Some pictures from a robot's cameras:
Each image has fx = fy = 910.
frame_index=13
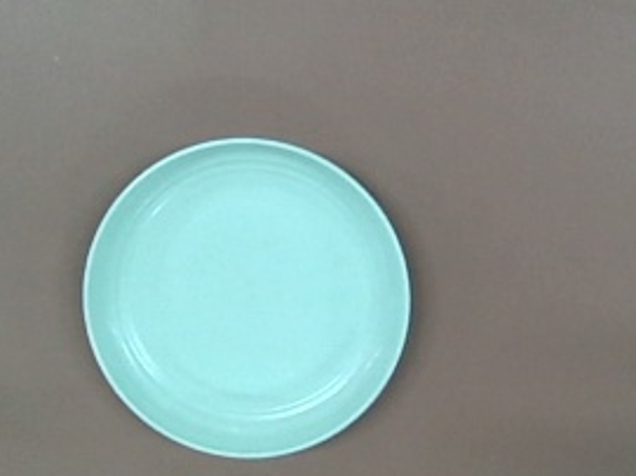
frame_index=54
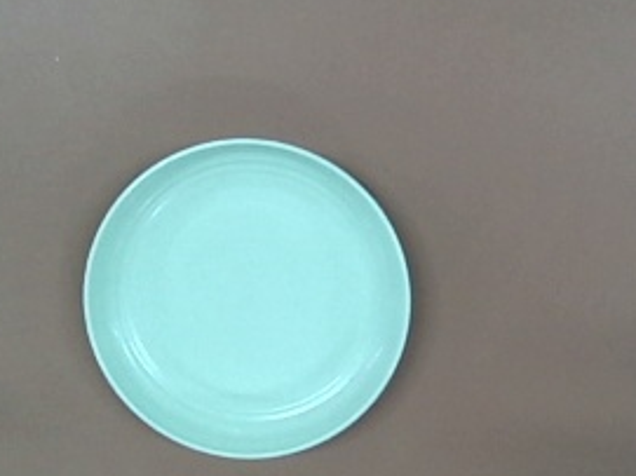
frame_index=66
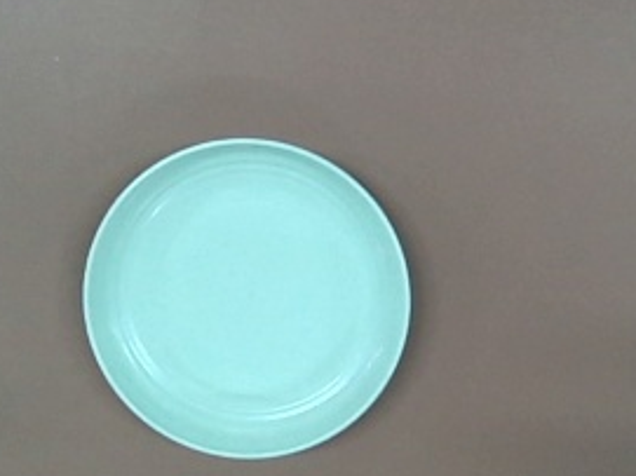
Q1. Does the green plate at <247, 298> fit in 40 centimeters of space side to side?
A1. yes

